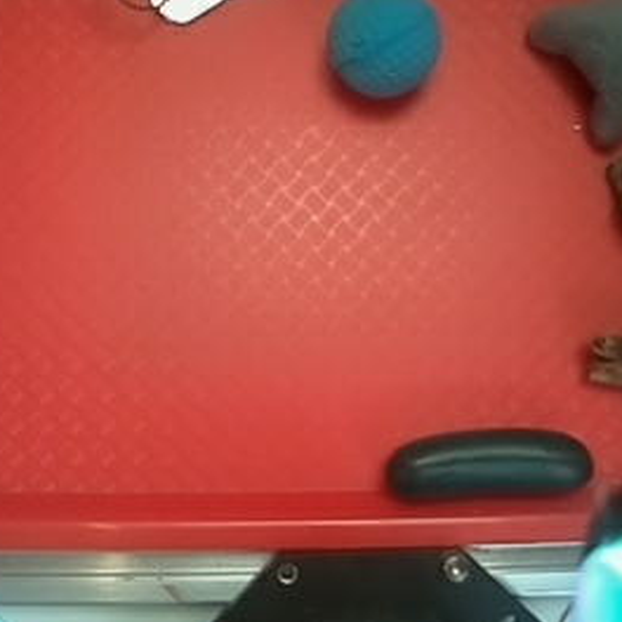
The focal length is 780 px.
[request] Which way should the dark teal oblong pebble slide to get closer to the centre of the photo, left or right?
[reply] Left
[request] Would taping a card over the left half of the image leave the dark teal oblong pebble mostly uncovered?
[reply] Yes
